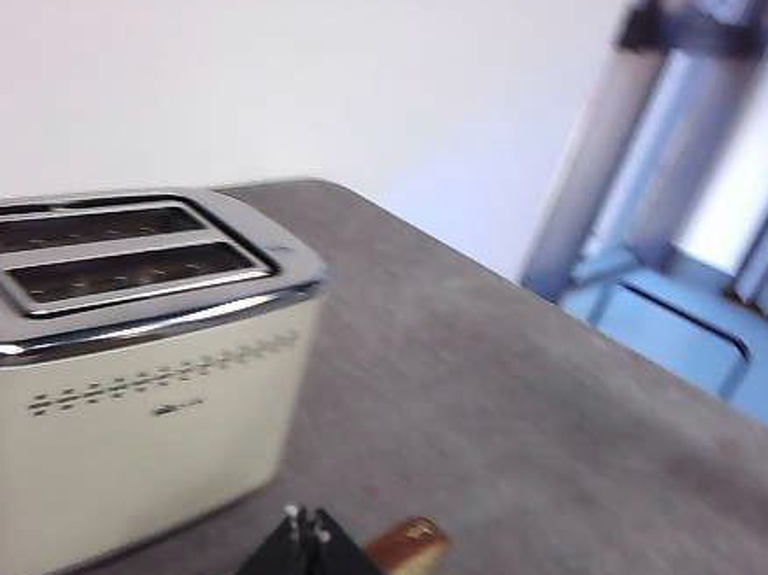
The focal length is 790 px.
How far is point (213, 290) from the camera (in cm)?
43.6
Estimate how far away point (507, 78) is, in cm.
145.0
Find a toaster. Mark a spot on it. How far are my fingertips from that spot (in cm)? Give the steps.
Where the fingertips would meet: at (307, 536), depth ≈ 13.3 cm
Toaster: at (81, 362), depth ≈ 38.0 cm
Forward = object depth - fingertip depth = 38.0 - 13.3 = 24.7 cm
Right of the fingertips ≈ -10.8 cm
Down from the fingertips ≈ -3.4 cm
Straight-line distance = √(forward² + right² + down²) = √(24.7² + (-10.8)² + (-3.4)²) = 27.2 cm
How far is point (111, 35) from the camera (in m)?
0.864
